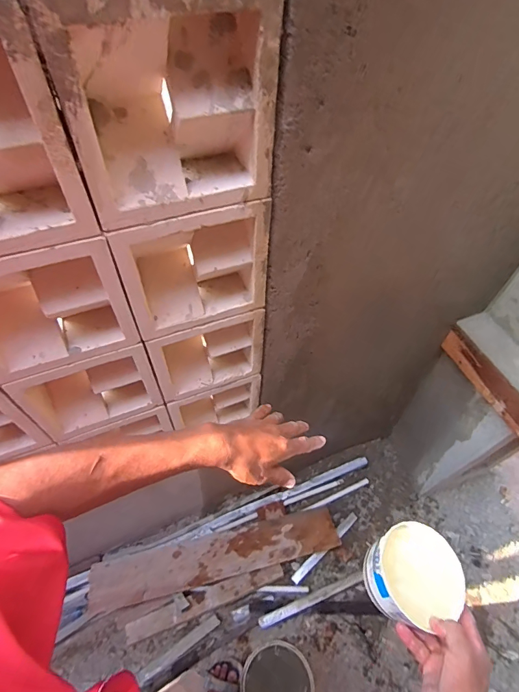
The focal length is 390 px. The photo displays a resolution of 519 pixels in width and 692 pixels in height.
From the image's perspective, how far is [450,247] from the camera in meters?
0.72

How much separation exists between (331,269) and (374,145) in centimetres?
19.4

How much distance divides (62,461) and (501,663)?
1.40 m

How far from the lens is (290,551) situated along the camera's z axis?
1202 mm

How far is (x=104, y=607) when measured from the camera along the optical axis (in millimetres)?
1116

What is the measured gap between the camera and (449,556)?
0.50m

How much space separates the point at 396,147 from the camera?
0.49 metres

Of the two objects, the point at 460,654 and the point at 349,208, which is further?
the point at 349,208

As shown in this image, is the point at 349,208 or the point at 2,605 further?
the point at 349,208

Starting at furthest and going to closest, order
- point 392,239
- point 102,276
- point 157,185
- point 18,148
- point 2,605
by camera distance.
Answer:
point 392,239, point 102,276, point 157,185, point 18,148, point 2,605

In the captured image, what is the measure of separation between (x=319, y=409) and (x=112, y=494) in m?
0.73

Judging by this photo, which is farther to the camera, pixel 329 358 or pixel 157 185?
pixel 329 358

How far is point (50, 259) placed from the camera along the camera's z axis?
0.43 metres

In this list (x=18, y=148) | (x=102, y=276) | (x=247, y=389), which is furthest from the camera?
(x=247, y=389)

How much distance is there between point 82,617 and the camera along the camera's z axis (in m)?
1.11

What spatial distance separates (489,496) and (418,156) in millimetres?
1345

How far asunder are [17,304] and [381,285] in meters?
0.63

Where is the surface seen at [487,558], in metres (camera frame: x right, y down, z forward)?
(0.732, 0.682, 1.255)

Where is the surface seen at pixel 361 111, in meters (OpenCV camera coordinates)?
(0.113, -0.261, 0.436)

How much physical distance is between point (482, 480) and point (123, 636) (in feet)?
4.19

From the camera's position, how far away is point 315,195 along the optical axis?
0.50 meters

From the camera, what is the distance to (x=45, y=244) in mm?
410

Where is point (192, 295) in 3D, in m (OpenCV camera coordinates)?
(-0.100, -0.075, 0.584)
